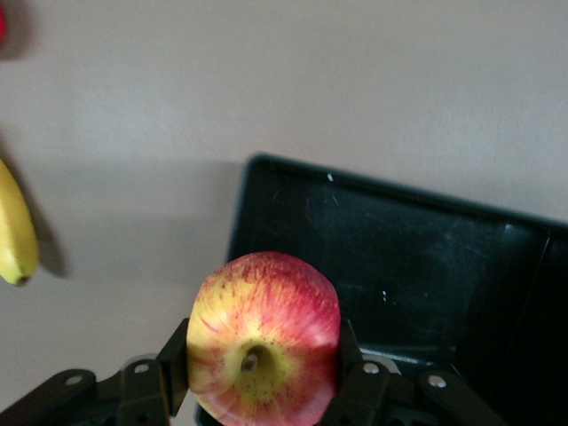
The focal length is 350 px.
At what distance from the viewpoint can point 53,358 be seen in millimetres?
399

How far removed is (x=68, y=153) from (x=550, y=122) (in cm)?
49.0

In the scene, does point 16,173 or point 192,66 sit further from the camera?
point 16,173

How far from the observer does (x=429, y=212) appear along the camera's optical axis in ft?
1.150

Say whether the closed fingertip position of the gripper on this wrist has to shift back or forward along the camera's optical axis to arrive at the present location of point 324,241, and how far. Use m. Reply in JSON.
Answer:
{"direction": "forward", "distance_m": 0.195}

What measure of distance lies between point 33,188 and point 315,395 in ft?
1.259

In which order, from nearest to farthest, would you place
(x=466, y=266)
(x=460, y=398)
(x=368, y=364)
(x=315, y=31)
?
(x=460, y=398) → (x=368, y=364) → (x=315, y=31) → (x=466, y=266)

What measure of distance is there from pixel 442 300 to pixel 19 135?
0.479 metres

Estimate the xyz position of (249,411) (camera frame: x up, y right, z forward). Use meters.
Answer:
(-0.073, -0.014, 0.128)

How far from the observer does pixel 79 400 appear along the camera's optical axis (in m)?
0.102

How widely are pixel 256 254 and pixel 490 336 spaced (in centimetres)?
33.6

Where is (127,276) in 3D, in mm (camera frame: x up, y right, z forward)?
(-66, -176, 378)

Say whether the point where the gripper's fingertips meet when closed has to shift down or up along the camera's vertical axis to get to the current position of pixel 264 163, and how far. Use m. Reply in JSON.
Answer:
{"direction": "up", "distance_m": 0.105}

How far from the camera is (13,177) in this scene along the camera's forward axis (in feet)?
1.196

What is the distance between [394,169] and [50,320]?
0.418 metres

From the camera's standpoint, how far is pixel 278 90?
0.340m

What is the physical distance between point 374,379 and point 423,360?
0.316 m

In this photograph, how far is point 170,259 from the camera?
1.224 ft

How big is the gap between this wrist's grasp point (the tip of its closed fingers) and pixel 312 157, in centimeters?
22.5

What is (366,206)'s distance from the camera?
1.154 feet

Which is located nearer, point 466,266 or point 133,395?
point 133,395

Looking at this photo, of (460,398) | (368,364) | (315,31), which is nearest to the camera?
(460,398)

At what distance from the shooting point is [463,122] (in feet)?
1.108

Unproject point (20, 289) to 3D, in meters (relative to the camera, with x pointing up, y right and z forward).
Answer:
(-0.083, -0.302, 0.387)

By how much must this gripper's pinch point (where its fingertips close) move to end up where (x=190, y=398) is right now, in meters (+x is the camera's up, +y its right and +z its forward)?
(-0.151, -0.103, 0.235)

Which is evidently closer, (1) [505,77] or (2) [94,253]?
(1) [505,77]

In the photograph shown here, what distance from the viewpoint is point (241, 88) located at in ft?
1.117
